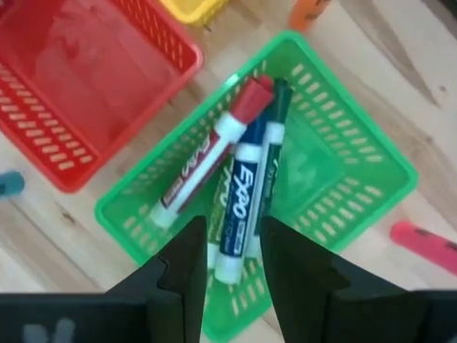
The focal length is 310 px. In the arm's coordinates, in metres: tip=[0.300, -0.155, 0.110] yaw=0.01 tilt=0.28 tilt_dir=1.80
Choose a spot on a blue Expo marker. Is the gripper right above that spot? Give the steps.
Blue Expo marker: at (240, 204)
Going straight down, the gripper lands at: (229, 189)
Gap right in the image ≈ 0.008 m
Gap up in the image ≈ -0.009 m
Image right, in the arm's axes = (cos(yaw), sin(yaw)) = (cos(0.01), sin(0.01)) = (1.000, 0.010)
Image up, in the arm's axes = (-sin(yaw), cos(yaw)) = (-0.010, 1.000)
Move = gap right × image right + gap up × image up = 0.008 × (1.000, 0.010) + (-0.009) × (-0.010, 1.000) = (0.008, -0.009) m
New position = tip + move = (0.300, -0.155) + (0.008, -0.009) = (0.308, -0.164) m
Distance to move = √(0.008² + (-0.009)²) = 0.012 m
Lined up (within 0.02 m)? 0.012 < 0.02, so yes
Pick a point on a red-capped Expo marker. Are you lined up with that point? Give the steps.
Red-capped Expo marker: at (208, 157)
Going straight down, the gripper lands at: (229, 189)
Gap right in the image ≈ -0.013 m
Gap up in the image ≈ 0.021 m
Image right, in the arm's axes = (cos(yaw), sin(yaw)) = (cos(0.01), sin(0.01)) = (1.000, 0.010)
Image up, in the arm's axes = (-sin(yaw), cos(yaw)) = (-0.010, 1.000)
Move = gap right × image right + gap up × image up = -0.013 × (1.000, 0.010) + 0.021 × (-0.010, 1.000) = (-0.013, 0.021) m
New position = tip + move = (0.300, -0.155) + (-0.013, 0.021) = (0.287, -0.134) m
Distance to move = √((-0.013)² + 0.021²) = 0.025 m
Lined up (within 0.02 m)? 0.025 ≥ 0.02, so no
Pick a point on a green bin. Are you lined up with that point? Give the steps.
Green bin: at (346, 181)
Going straight down, the gripper lands at: (229, 189)
Gap right in the image ≈ 0.082 m
Gap up in the image ≈ 0.004 m
Image right, in the arm's axes = (cos(yaw), sin(yaw)) = (cos(0.01), sin(0.01)) = (1.000, 0.010)
Image up, in the arm's axes = (-sin(yaw), cos(yaw)) = (-0.010, 1.000)
Move = gap right × image right + gap up × image up = 0.082 × (1.000, 0.010) + 0.004 × (-0.010, 1.000) = (0.082, 0.005) m
New position = tip + move = (0.300, -0.155) + (0.082, 0.005) = (0.382, -0.150) m
Distance to move = √(0.082² + 0.005²) = 0.082 m
Lined up (within 0.02 m)? 0.082 ≥ 0.02, so no
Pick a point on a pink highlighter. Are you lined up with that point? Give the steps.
Pink highlighter: at (440, 250)
Going straight down, the gripper lands at: (229, 189)
Gap right in the image ≈ 0.126 m
Gap up in the image ≈ -0.033 m
Image right, in the arm's axes = (cos(yaw), sin(yaw)) = (cos(0.01), sin(0.01)) = (1.000, 0.010)
Image up, in the arm's axes = (-sin(yaw), cos(yaw)) = (-0.010, 1.000)
Move = gap right × image right + gap up × image up = 0.126 × (1.000, 0.010) + (-0.033) × (-0.010, 1.000) = (0.126, -0.032) m
New position = tip + move = (0.300, -0.155) + (0.126, -0.032) = (0.426, -0.187) m
Distance to move = √(0.126² + (-0.032)²) = 0.130 m
Lined up (within 0.02 m)? 0.130 ≥ 0.02, so no
